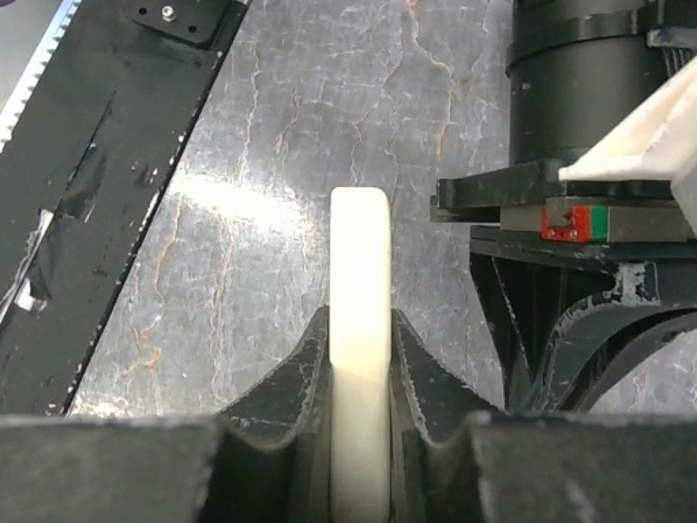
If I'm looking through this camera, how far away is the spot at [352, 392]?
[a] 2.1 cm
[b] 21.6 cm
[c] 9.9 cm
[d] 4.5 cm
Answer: [c] 9.9 cm
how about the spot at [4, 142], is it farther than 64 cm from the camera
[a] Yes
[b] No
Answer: [b] No
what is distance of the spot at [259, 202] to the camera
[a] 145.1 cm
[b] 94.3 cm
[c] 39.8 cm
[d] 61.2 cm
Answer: [c] 39.8 cm
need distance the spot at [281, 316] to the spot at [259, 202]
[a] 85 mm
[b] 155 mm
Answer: [a] 85 mm
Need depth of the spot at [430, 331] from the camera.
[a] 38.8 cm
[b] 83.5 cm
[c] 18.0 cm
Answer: [a] 38.8 cm
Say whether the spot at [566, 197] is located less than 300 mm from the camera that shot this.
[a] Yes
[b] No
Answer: [a] Yes
